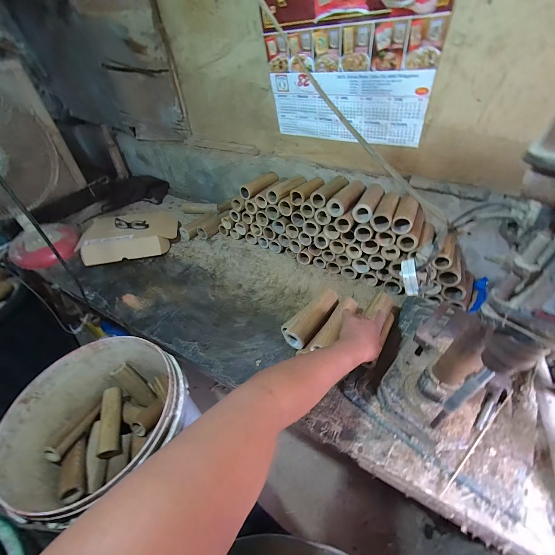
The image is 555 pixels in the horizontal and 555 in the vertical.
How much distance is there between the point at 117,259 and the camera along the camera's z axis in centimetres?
93.9

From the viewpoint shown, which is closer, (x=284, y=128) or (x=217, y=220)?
(x=284, y=128)

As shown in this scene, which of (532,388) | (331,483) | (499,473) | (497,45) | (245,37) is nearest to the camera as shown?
(499,473)

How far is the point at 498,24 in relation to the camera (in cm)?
48.7

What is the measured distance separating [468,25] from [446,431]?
799 mm

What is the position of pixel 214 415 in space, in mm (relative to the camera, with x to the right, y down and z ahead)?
(-72, 157, 288)

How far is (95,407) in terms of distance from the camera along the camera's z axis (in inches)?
30.55

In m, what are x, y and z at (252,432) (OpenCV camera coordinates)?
(-0.028, 0.174, 0.284)

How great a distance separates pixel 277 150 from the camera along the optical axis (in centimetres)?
100.9

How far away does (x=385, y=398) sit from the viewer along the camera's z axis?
0.546 meters

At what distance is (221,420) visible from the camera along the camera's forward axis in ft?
0.926

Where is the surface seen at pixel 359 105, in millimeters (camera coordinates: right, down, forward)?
(232, -487, 719)

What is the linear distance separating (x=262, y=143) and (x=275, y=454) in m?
1.199

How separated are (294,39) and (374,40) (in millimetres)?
223

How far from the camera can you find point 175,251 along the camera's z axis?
3.300 feet

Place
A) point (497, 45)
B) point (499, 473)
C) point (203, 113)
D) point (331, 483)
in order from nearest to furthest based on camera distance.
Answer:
point (499, 473)
point (497, 45)
point (331, 483)
point (203, 113)

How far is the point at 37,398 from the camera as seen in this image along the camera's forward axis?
668mm

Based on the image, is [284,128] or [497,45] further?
[284,128]

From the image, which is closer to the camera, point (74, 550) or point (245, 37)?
point (74, 550)

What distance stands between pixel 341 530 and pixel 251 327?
695mm

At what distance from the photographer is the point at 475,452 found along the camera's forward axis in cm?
48.1

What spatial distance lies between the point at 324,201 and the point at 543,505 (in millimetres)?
768

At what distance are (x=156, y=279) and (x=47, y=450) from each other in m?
0.524
